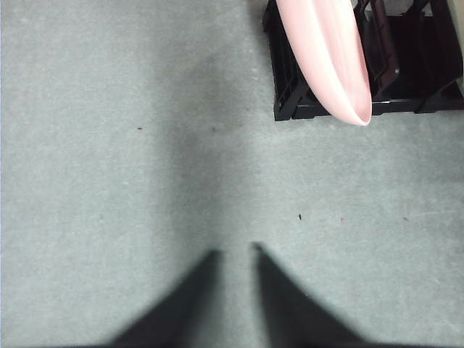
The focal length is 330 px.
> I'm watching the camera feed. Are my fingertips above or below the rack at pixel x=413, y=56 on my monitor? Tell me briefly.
In the image, the fingertips are below the rack at pixel x=413, y=56.
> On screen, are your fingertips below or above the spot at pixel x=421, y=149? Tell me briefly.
The fingertips appear below the spot at pixel x=421, y=149 in the photo.
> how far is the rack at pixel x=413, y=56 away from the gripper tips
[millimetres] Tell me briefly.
Around 339 millimetres, I'd say.
